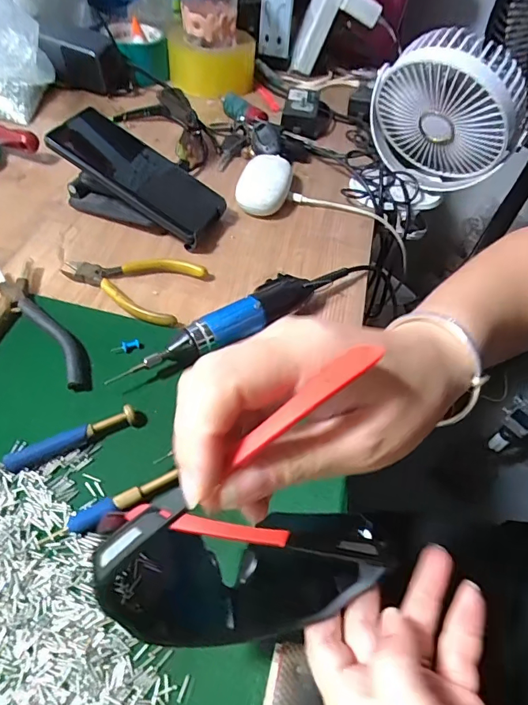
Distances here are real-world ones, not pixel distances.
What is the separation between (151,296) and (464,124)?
358 millimetres

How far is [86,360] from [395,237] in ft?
1.220

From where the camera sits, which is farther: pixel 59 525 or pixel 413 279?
pixel 413 279

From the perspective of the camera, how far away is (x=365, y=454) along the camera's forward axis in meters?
0.153

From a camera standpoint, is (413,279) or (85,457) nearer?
(85,457)

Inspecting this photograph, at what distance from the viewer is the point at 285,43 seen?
734 millimetres

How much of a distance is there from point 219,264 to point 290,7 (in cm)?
52.5

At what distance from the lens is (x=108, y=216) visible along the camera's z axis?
1.523 feet

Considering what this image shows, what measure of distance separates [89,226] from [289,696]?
432 millimetres

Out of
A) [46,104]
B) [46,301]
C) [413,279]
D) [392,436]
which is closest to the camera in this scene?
[392,436]

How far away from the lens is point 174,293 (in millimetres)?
416

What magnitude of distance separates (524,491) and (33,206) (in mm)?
1284

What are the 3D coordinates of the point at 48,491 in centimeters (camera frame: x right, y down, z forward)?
(-14.0, 9.0, 29.2)

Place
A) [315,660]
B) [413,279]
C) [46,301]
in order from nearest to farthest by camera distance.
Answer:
[315,660], [46,301], [413,279]

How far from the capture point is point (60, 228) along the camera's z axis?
1.497ft

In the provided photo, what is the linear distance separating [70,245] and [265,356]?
378 millimetres

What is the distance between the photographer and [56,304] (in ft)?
1.281

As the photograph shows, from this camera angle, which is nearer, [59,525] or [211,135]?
[59,525]

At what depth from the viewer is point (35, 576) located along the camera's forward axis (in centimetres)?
25.9

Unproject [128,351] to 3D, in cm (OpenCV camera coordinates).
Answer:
(-11.1, -0.1, 36.6)

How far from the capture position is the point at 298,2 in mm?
824

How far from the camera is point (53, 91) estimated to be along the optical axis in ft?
2.078

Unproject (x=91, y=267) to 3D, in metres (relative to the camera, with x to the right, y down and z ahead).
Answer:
(-0.158, -0.078, 0.412)
